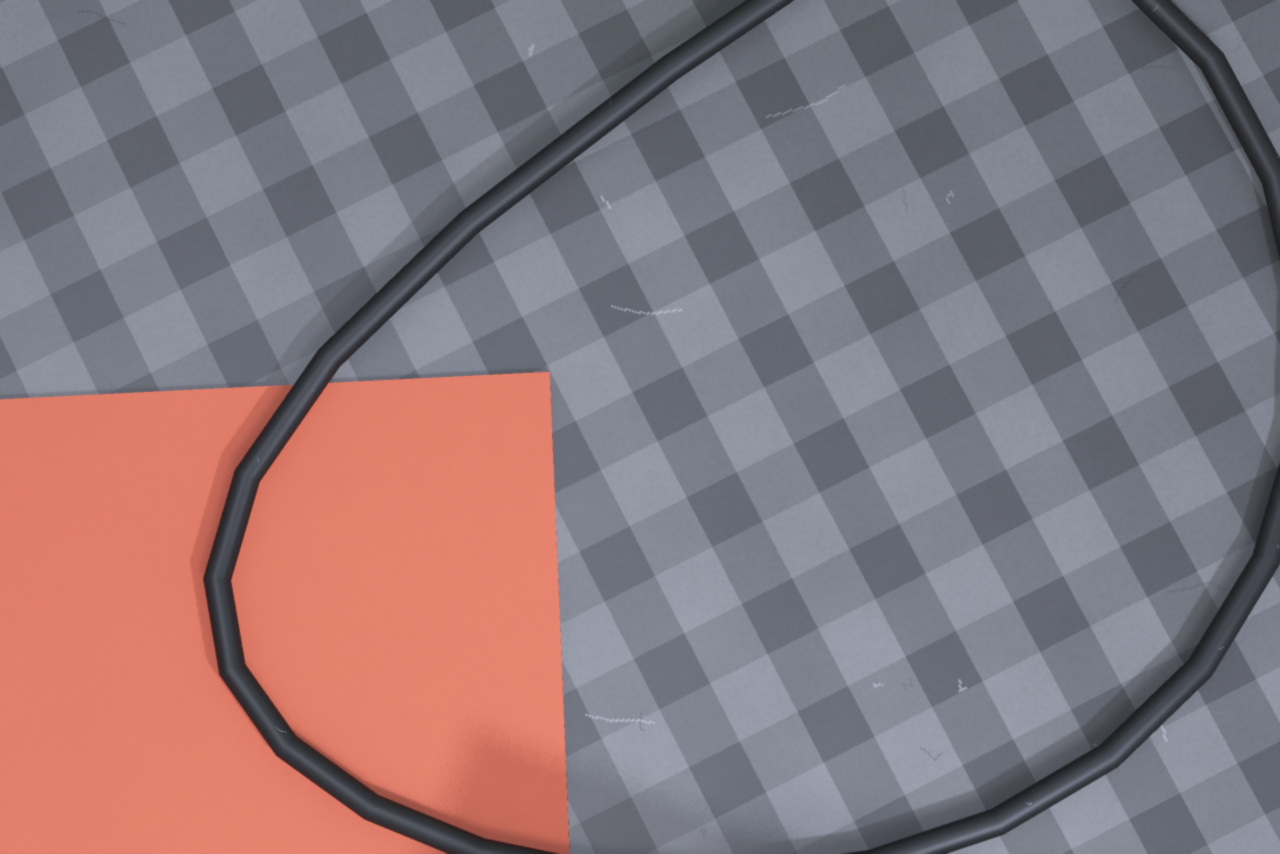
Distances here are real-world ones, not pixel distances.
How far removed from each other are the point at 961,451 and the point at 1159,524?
3.6 centimetres

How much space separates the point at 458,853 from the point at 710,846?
4.2cm

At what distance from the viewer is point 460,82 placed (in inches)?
21.56

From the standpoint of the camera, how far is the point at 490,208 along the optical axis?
53.8 cm

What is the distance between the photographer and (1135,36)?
0.546 meters

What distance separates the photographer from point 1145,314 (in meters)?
0.537

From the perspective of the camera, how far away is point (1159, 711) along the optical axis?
0.519 metres

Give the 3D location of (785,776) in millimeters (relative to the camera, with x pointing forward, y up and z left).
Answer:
(525, -59, -25)

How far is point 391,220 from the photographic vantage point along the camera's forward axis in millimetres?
544

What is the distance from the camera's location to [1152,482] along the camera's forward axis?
0.532 m

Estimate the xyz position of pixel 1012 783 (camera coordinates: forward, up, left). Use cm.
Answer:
(52.3, -6.0, -6.3)

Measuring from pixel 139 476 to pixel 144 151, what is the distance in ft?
0.191

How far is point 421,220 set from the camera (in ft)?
1.783

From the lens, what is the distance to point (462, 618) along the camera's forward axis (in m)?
0.530

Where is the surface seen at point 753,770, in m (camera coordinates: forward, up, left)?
(0.525, -0.058, -0.019)

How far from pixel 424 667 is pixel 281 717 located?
0.084ft

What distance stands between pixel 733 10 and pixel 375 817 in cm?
15.3

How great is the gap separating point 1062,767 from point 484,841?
9.8 cm
